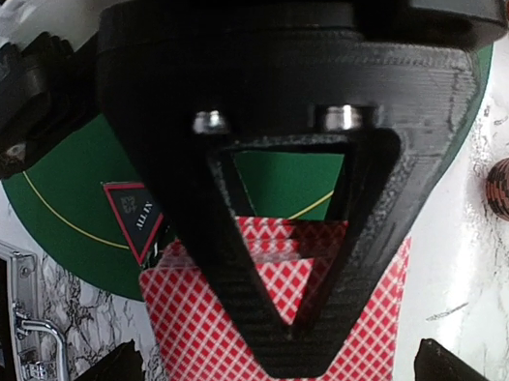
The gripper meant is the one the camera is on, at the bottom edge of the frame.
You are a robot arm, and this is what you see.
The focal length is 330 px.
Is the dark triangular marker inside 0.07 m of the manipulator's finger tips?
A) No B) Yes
A)

